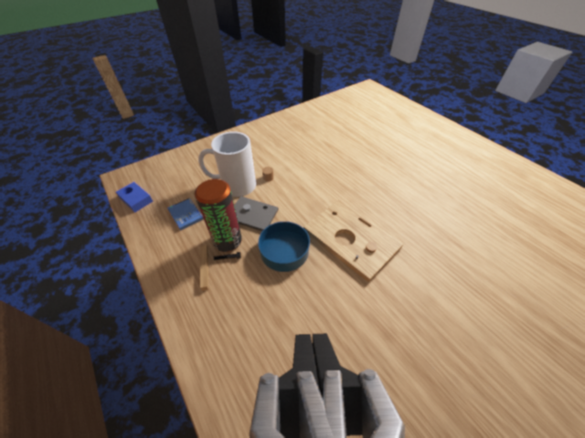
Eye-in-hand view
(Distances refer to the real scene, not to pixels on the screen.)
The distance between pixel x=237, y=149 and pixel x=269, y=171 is 8.1 centimetres.
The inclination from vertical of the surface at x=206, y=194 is 88°.
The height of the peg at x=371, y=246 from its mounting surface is 0.8 centimetres.
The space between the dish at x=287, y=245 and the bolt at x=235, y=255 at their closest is 3.3 centimetres.
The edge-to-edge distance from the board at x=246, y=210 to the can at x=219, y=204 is 1.7 centimetres.
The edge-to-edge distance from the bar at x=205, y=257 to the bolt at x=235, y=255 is 1.1 centimetres.
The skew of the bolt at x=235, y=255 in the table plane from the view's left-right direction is 8°.
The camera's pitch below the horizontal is 50°.
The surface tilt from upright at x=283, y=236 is 90°.
